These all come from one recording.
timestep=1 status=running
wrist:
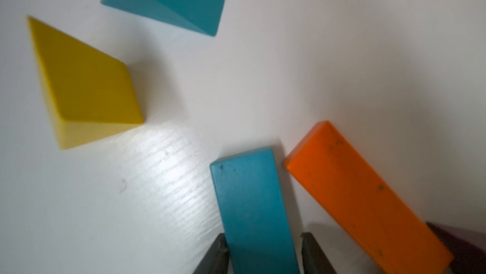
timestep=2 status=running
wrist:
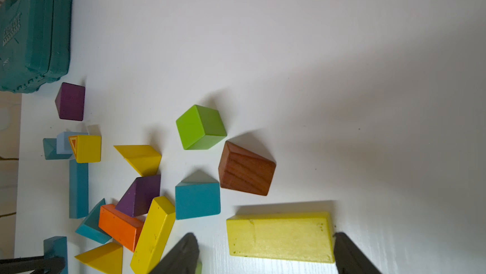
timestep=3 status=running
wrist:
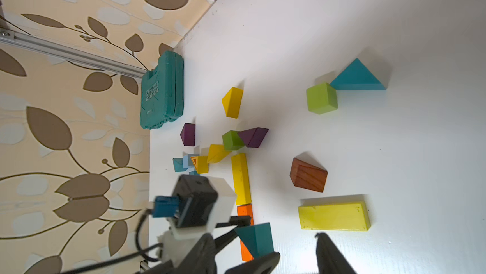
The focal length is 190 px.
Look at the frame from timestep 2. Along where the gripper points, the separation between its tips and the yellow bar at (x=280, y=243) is 3.4 cm.
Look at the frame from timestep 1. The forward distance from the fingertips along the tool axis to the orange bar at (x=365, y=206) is 0.6 cm.
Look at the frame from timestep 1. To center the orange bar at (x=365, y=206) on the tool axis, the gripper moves 4.9 cm right and 1.9 cm up.
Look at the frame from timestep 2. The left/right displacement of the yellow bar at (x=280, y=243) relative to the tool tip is 1.4 cm right.
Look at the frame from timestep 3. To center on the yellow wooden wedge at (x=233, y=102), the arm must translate left.
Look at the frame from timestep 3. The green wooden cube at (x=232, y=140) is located 27.7 cm from the end effector's fingertips.
